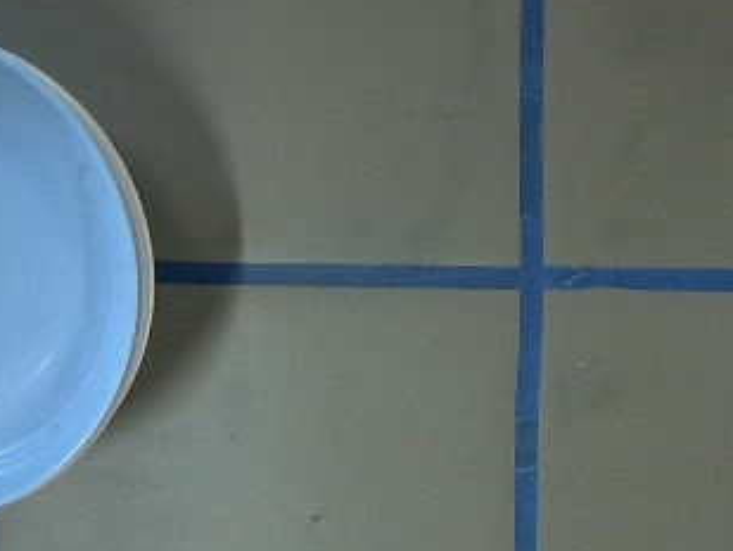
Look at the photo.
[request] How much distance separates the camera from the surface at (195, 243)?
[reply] 49.2 cm.
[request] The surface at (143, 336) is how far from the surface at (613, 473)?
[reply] 20.8 cm.
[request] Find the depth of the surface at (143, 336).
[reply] 47.1 cm.
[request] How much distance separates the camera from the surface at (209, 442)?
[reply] 49.9 cm.
